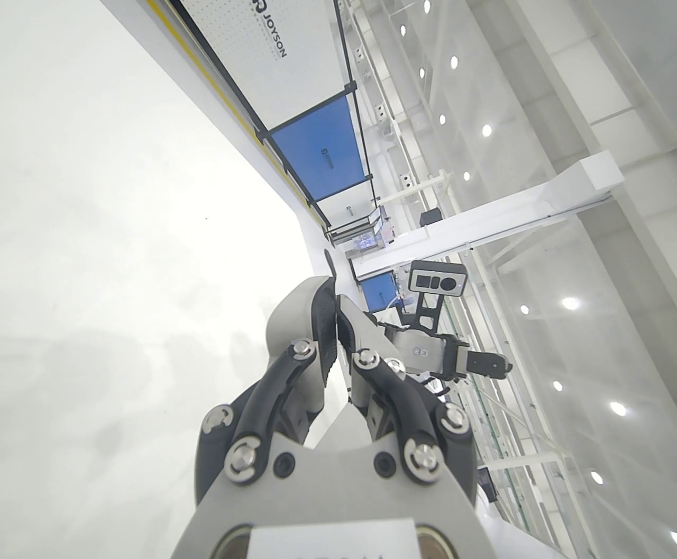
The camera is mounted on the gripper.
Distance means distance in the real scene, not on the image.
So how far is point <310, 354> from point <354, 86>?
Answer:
About 258 centimeters
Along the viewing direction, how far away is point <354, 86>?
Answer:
About 197 centimeters
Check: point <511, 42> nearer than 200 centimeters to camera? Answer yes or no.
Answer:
No
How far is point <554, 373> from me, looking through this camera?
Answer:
About 389 centimeters
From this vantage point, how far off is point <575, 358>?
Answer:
About 347 centimeters
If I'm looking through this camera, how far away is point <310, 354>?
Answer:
About 9 centimeters
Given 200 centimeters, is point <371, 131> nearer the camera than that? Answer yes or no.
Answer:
No
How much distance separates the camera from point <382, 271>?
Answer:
About 390 centimeters
